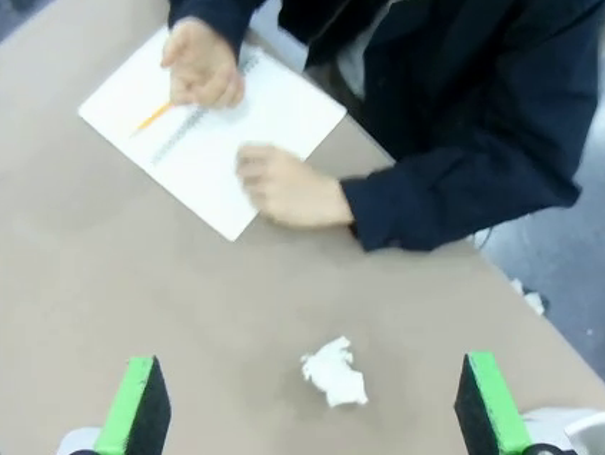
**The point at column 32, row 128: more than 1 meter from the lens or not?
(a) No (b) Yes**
a

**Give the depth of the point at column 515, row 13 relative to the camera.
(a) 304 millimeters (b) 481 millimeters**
b

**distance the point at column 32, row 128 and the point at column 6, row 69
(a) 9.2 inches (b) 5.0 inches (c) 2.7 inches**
b

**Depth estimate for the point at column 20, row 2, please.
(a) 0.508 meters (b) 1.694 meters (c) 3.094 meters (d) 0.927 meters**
b

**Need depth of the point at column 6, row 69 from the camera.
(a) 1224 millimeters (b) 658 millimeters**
b

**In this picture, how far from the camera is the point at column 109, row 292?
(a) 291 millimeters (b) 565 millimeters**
b

